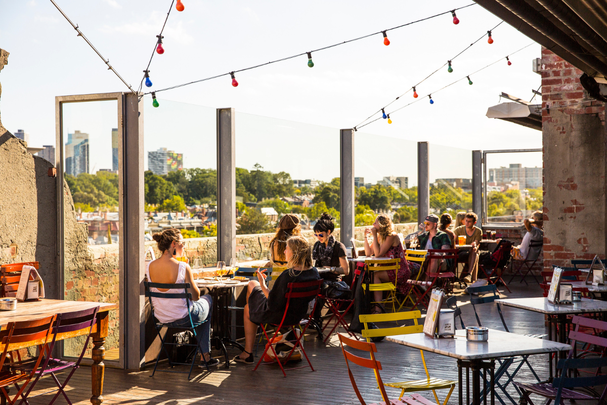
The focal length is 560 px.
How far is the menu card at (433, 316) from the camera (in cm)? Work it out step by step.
Opposite edges: (438, 288), (428, 336)
True size ≈ 28.6 cm
Apparent size = √((438 − 428)² + (336 − 288)²) = 49 px
Distance from the camera = focal length × true size / apparent size = 560 × 28.6 / 49 = 326.9 cm
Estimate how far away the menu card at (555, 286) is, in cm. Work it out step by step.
Opposite edges: (558, 266), (550, 302)
True size ≈ 29.2 cm
Apparent size = √((558 − 550)² + (302 − 266)²) = 37 px
Distance from the camera = focal length × true size / apparent size = 560 × 29.2 / 37 = 441.9 cm
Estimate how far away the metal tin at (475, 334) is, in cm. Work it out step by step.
Opposite edges: (466, 333), (488, 333)
True size ≈ 12.5 cm
Apparent size = 488 − 466 = 22 px
Distance from the camera = focal length × true size / apparent size = 560 × 12.5 / 22 = 318.2 cm
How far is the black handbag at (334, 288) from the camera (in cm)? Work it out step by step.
Opposite edges: (321, 290), (351, 292)
True size ≈ 33.9 cm
Apparent size = √((351 − 321)² + (292 − 290)²) = 30 px
Distance from the camera = focal length × true size / apparent size = 560 × 33.9 / 30 = 632.8 cm
